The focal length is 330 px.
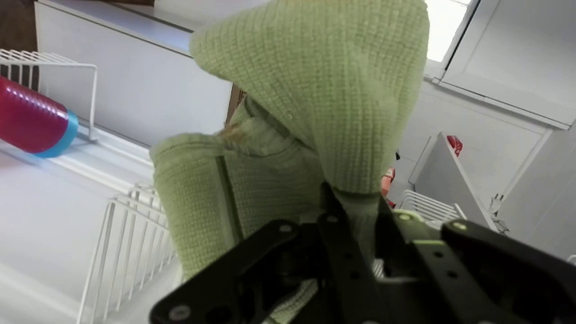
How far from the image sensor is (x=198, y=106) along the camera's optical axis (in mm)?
1039

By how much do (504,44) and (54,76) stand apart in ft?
5.522

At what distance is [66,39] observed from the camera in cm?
106.1

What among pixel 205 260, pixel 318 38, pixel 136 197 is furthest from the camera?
pixel 136 197

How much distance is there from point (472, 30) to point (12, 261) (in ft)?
5.153

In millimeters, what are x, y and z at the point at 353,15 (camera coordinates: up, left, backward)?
(52, -22, -116)

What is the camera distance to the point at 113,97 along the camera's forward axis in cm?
109.6

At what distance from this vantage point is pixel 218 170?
144mm

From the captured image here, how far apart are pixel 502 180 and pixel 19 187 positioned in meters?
1.747

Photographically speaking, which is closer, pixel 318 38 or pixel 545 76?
pixel 318 38

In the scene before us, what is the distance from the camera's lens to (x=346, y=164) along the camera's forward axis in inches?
4.95

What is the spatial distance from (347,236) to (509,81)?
5.204 feet

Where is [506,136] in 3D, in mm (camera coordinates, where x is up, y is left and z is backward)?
(124, -950, -1457)

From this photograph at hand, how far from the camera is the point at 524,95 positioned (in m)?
1.373

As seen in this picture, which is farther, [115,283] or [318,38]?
[115,283]

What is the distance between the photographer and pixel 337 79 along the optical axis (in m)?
0.116

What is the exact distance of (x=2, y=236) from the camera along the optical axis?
0.971 feet
